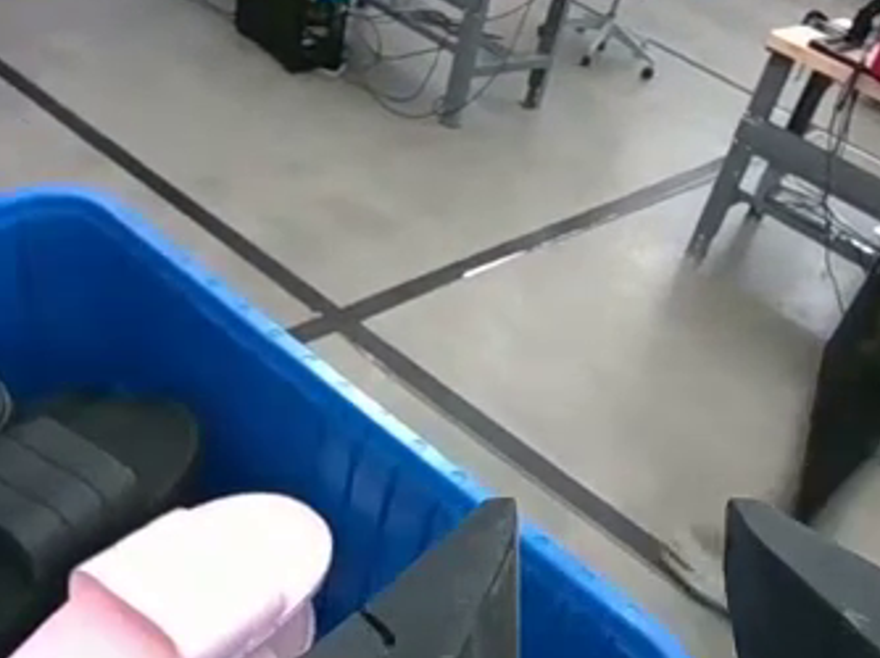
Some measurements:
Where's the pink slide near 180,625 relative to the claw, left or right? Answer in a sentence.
To line up with the pink slide near 180,625, the gripper must shift left.

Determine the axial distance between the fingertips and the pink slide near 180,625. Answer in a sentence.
In the pointing direction, the distance still to close between the jaws and the pink slide near 180,625 is 29.5 cm.

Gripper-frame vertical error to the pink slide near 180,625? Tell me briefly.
Shift 23.1 cm down.

